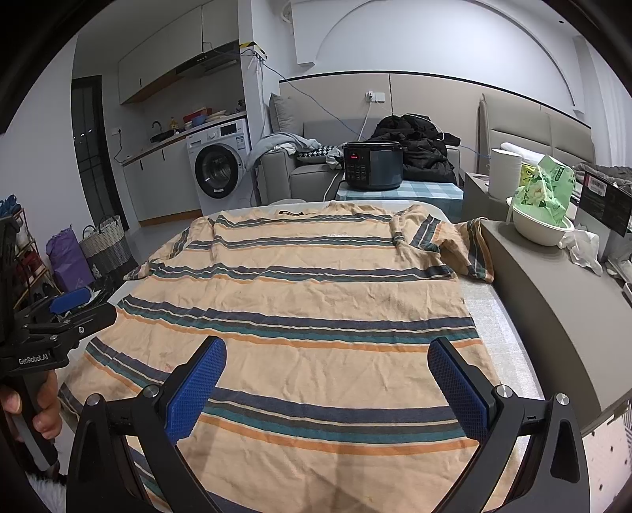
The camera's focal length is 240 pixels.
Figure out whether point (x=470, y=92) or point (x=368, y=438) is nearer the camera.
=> It's point (x=368, y=438).
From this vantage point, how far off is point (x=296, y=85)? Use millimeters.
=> That's 1881mm.
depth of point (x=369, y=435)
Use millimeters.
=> Approximately 158mm.
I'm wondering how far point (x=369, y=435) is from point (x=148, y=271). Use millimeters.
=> It comes to 484mm.
